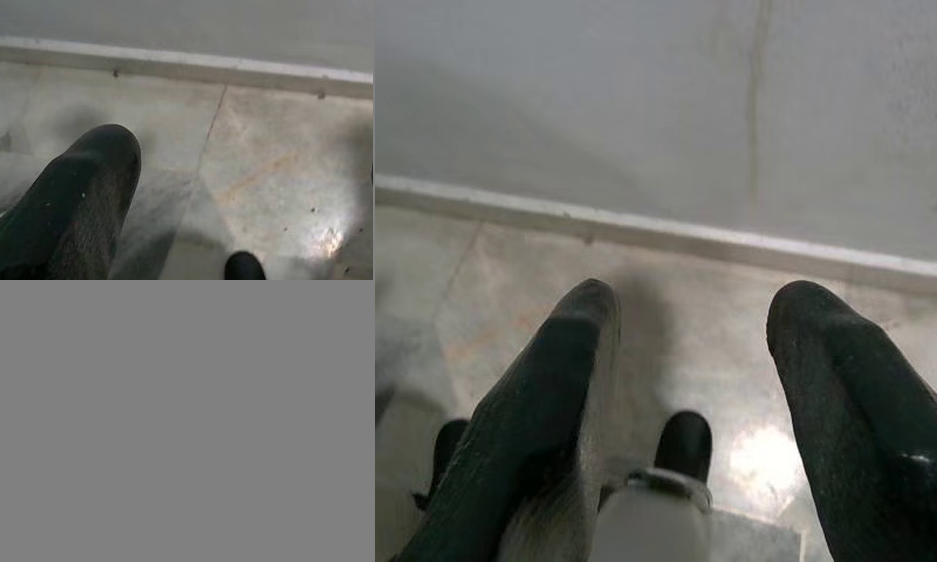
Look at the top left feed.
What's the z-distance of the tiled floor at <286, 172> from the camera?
~669 mm
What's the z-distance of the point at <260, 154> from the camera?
~681 mm
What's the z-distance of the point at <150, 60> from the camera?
~659 mm
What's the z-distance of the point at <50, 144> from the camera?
~757 mm
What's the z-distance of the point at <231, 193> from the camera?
~678 mm
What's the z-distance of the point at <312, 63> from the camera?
~581 mm
